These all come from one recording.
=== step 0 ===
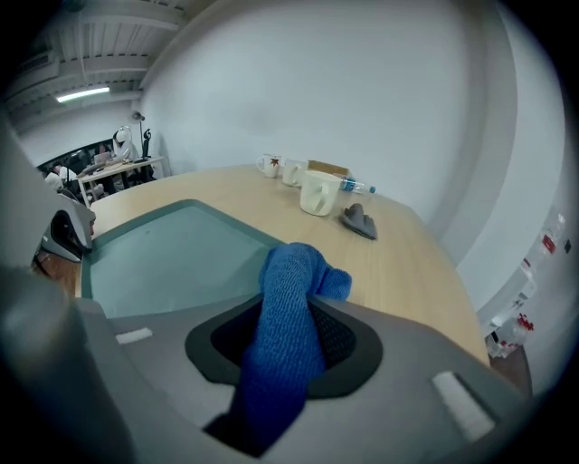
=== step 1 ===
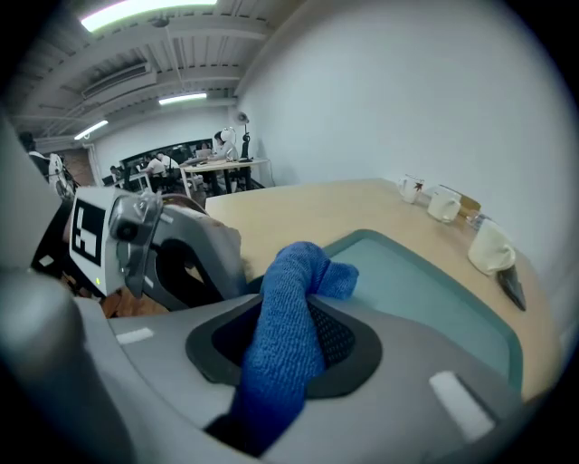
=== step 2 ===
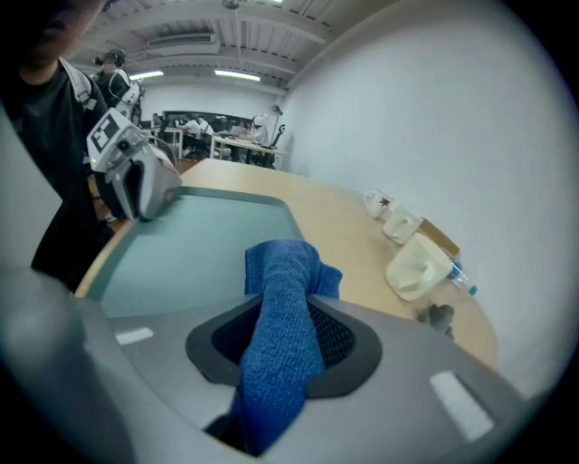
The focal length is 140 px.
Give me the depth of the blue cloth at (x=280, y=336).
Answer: ~56 mm.
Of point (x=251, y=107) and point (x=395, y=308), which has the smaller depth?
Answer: Point (x=395, y=308).
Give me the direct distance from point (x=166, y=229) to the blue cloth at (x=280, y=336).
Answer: ~199 mm.
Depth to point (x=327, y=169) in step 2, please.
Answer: ~1395 mm.
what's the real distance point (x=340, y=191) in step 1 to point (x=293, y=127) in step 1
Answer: ~1522 mm.
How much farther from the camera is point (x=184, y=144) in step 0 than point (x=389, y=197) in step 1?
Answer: 960 mm.
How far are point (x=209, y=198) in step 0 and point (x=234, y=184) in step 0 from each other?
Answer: ~132 mm.
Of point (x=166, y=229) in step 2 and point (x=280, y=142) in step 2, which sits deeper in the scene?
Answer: Point (x=280, y=142) in step 2.
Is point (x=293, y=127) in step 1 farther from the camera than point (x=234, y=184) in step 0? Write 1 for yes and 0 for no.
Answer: 1
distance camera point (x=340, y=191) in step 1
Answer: ~438 mm.
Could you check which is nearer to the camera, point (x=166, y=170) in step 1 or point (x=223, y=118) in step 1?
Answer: Point (x=166, y=170) in step 1.
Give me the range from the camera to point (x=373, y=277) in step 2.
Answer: ~202 mm.
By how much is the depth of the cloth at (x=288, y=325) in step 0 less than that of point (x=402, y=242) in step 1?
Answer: 146 mm.
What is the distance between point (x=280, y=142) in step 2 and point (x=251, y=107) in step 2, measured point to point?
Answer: ~1882 mm.
